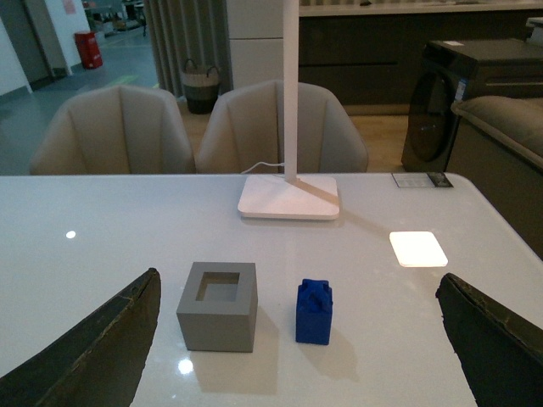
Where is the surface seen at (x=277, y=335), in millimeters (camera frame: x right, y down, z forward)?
(8, 179, 471)

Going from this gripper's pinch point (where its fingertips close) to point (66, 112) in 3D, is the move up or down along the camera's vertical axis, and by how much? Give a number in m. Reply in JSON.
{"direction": "up", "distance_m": 0.299}

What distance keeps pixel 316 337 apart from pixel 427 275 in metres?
0.245

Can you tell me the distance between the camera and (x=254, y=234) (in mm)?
678

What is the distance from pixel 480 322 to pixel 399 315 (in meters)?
0.458

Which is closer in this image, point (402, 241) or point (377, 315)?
point (377, 315)

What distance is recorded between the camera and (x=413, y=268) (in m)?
0.587

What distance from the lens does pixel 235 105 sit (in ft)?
3.168

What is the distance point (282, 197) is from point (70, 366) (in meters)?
0.696

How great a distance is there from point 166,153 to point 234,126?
0.209 metres

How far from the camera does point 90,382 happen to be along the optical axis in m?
0.067

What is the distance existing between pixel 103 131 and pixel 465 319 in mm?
1091

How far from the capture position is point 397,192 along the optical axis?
802mm

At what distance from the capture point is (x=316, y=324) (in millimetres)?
436

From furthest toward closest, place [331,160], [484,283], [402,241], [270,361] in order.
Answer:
[331,160], [402,241], [484,283], [270,361]

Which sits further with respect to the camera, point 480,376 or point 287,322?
point 287,322

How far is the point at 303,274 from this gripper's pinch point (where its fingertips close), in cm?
48.4

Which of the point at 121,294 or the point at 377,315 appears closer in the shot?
the point at 121,294

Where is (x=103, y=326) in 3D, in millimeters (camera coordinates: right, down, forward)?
(-37, 26, 73)

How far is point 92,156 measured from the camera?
39.50 inches

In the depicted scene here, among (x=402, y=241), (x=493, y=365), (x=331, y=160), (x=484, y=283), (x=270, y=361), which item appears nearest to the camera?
(x=493, y=365)

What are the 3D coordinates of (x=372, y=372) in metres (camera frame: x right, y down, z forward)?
(0.127, 0.209, 0.424)

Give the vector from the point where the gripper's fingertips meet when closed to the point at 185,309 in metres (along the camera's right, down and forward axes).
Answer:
(-0.113, 0.102, 0.308)

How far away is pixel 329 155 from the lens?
3.330 feet

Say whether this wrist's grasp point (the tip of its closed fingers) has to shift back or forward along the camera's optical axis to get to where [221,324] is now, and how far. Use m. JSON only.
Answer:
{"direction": "forward", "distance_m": 0.314}

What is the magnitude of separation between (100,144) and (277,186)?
57.8 cm

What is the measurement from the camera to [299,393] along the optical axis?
1.325ft
